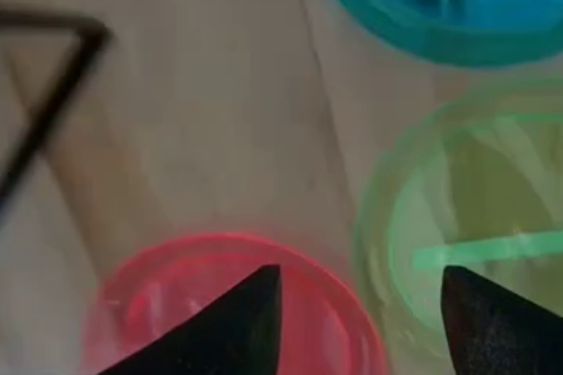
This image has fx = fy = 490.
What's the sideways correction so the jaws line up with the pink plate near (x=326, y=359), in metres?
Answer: left: 0.011m
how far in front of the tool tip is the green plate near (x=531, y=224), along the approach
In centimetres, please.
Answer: approx. 12.3cm
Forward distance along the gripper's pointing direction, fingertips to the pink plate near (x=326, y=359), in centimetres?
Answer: approx. 12.3cm
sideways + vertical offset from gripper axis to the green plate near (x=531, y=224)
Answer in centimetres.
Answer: right: 8.9cm, then down: 3.3cm
